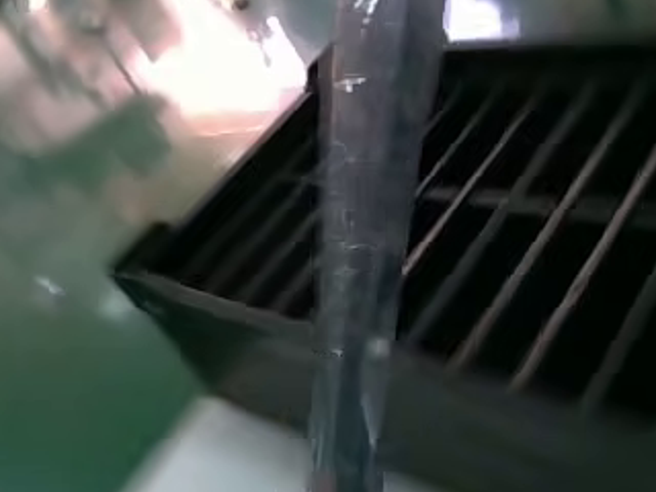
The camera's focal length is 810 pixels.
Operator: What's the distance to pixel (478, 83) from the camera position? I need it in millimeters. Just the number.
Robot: 660
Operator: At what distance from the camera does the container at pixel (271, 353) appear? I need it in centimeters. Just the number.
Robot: 53.2
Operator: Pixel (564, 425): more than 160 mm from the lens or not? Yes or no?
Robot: yes
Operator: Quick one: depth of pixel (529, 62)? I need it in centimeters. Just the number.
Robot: 63.1
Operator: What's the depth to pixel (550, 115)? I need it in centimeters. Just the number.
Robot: 60.0
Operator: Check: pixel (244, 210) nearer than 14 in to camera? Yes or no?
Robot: no
